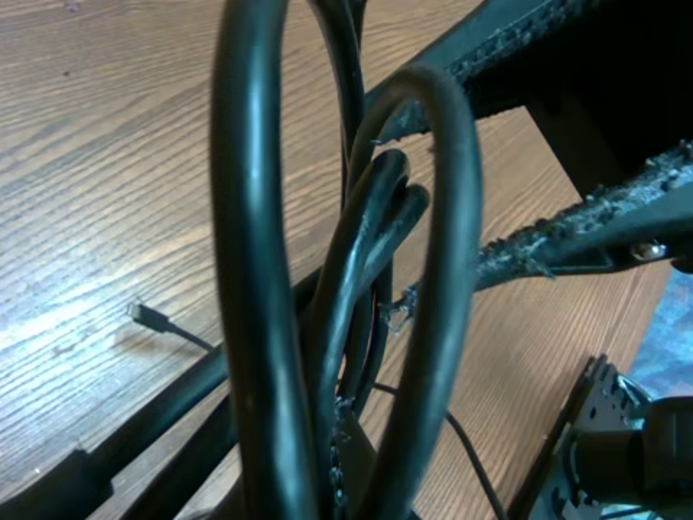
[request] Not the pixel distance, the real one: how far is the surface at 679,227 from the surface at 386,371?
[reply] roughly 0.337 m
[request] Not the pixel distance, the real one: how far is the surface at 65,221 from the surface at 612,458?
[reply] roughly 0.483 m
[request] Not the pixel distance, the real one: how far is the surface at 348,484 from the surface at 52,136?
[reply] roughly 0.369 m
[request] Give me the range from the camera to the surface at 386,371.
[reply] Looks like 0.412 m.
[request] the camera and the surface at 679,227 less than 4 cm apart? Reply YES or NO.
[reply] NO
